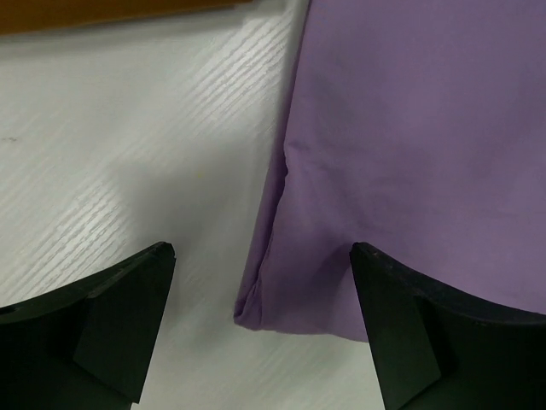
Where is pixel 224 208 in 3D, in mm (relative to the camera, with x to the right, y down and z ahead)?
(-23, 0, 153)

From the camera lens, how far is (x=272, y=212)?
0.149 metres

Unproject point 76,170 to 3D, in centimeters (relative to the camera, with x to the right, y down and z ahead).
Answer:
(-8.2, -1.6, 13.7)

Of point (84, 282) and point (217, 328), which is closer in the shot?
point (84, 282)

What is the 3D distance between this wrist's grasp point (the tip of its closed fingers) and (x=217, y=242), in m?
0.022

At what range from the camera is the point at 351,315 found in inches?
6.35

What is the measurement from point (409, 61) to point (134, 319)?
14.5 centimetres

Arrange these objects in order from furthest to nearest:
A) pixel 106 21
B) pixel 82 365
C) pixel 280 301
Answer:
pixel 280 301, pixel 106 21, pixel 82 365

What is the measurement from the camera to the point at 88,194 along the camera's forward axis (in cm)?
14.0

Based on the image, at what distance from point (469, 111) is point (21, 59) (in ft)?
0.609

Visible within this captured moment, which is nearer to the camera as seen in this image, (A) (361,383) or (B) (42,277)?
(B) (42,277)

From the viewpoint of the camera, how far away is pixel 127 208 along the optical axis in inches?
5.68

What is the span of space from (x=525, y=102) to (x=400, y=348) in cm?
13.3

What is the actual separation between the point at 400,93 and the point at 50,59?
0.461ft

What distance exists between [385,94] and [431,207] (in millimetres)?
56

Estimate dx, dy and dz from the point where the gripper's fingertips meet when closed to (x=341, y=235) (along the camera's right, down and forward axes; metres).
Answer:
(0.036, -0.005, 0.002)

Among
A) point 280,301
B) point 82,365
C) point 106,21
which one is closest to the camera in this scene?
point 82,365

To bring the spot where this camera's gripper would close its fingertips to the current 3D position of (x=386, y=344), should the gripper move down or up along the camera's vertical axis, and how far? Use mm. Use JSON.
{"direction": "down", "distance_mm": 27}

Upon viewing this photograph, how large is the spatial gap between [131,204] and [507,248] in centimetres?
18.1

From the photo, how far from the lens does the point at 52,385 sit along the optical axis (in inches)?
2.78

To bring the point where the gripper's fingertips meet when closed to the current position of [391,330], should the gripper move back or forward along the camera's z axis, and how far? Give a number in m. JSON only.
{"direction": "back", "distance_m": 0.048}

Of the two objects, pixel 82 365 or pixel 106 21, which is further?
pixel 106 21

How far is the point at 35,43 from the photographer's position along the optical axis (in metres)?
0.126

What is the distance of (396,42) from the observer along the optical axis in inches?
5.36

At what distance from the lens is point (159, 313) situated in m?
0.132

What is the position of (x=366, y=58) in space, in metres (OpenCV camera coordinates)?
(0.037, -0.062, 0.135)

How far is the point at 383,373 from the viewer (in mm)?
109
